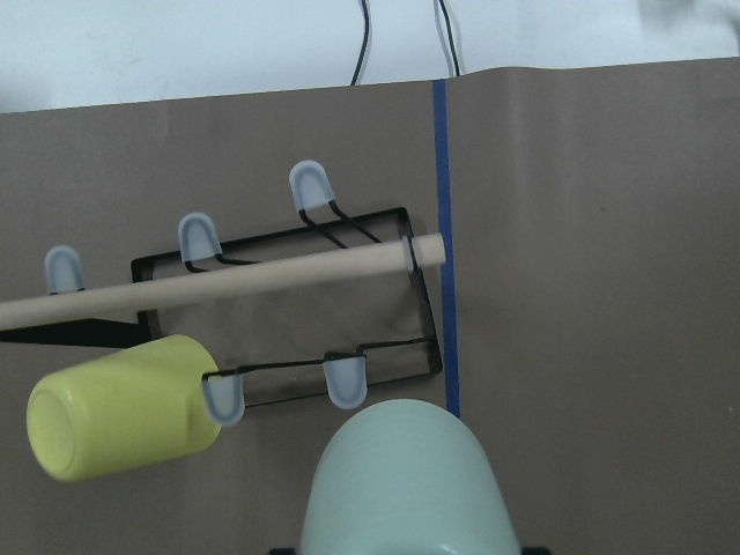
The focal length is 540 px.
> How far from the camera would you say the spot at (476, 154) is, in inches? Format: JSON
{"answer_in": 17.0}
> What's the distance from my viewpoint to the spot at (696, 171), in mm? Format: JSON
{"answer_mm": 408}
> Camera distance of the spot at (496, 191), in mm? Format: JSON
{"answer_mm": 426}
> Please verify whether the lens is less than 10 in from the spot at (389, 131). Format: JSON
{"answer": false}
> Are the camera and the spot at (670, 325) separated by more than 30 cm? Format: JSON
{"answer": true}
